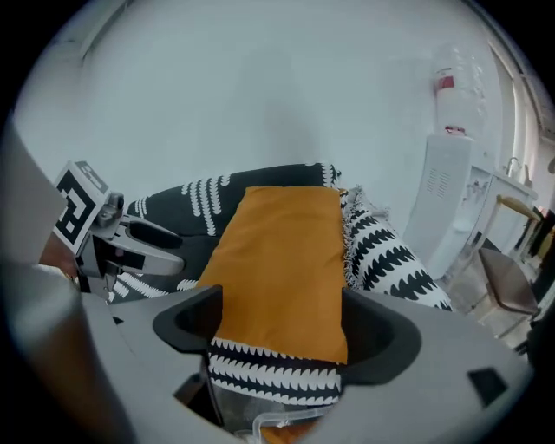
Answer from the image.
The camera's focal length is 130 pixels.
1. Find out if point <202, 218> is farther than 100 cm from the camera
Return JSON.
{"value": false}
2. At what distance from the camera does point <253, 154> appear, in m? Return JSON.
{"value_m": 0.588}
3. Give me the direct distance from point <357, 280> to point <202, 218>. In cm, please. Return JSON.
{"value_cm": 74.4}
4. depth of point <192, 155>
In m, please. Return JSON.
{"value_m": 0.604}
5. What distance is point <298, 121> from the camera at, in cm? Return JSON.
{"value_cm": 49.8}
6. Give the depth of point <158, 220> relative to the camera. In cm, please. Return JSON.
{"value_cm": 72.5}
